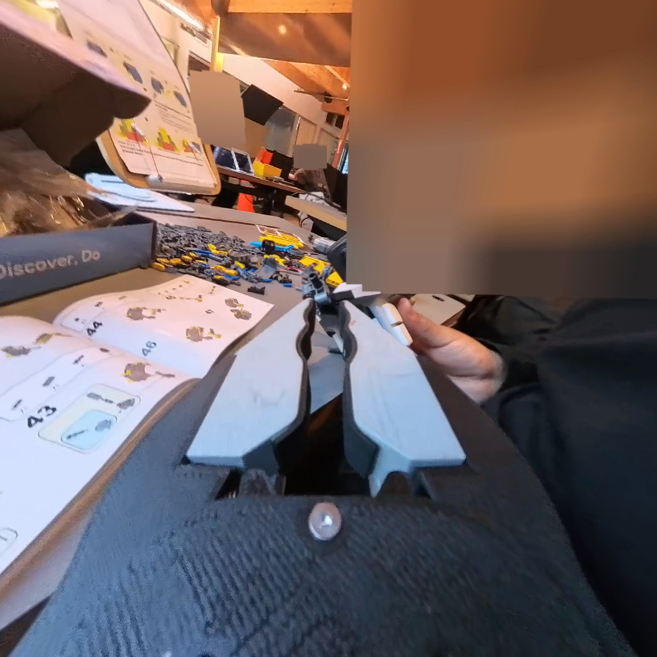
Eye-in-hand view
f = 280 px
Question: Distance of point (35, 367) relative to the dark grey box @ (71, 263)?
A. 26.8 cm
B. 5.0 cm
C. 8.7 cm
D. 15.3 cm
Answer: D.

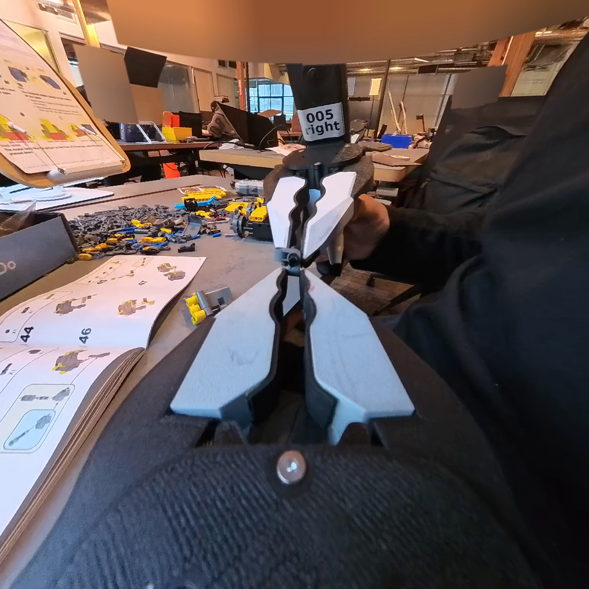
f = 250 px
Question: Distance of the small yellow-and-grey brick sub-assembly @ (207, 302) relative to point (385, 147)?
A. 274.1 cm
B. 155.5 cm
C. 88.2 cm
D. 483.4 cm
Answer: B.

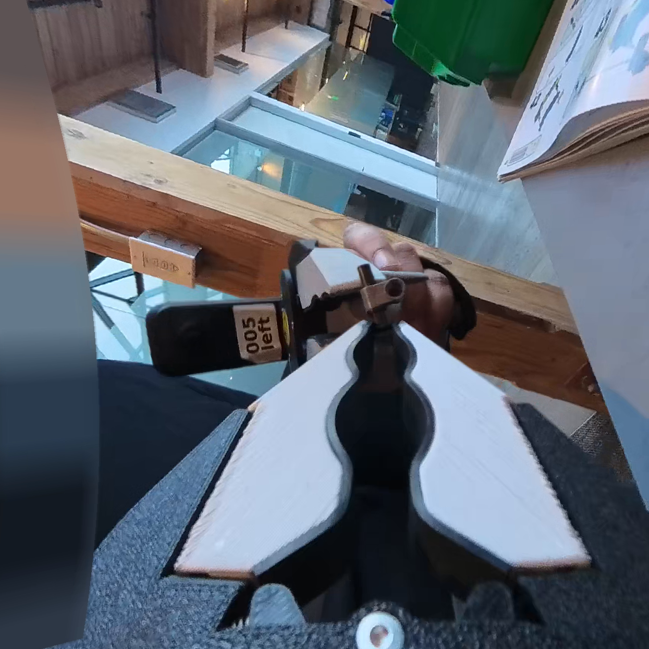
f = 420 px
Question: Distance of point (521, 218) relative to point (317, 579)?
A. 435.6 cm
B. 226.5 cm
Answer: B.

